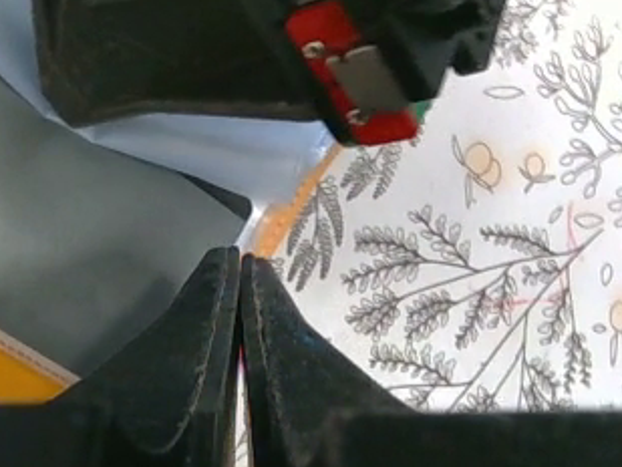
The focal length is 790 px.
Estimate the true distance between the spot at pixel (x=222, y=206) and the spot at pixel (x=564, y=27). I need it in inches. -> 4.9 inches
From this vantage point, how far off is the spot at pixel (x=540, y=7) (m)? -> 0.234 metres
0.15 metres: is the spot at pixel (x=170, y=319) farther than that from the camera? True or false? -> false
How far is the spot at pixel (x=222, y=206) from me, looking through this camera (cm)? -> 18.3 centimetres
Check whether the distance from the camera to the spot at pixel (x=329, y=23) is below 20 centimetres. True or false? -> true
